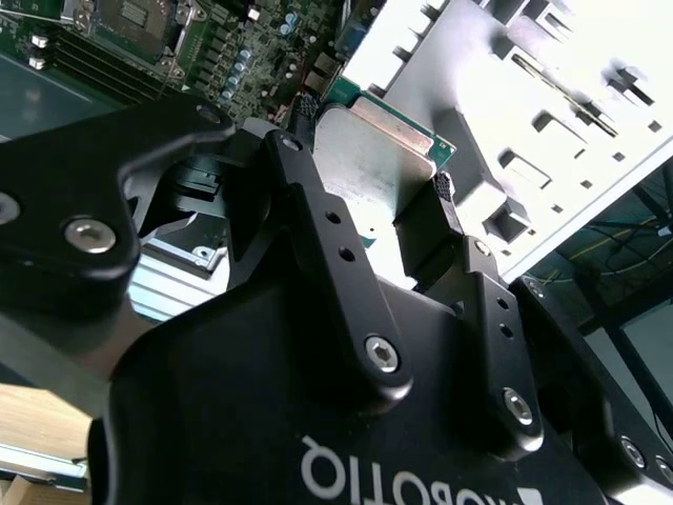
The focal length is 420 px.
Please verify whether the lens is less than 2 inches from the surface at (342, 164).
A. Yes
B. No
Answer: B
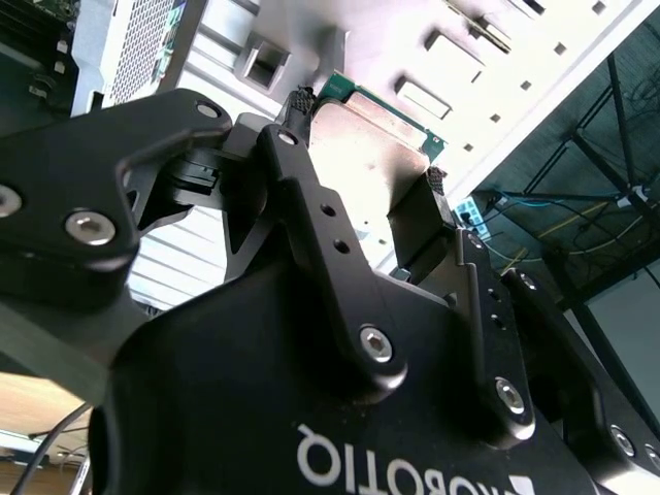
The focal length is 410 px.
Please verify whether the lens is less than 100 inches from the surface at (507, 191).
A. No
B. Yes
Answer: B
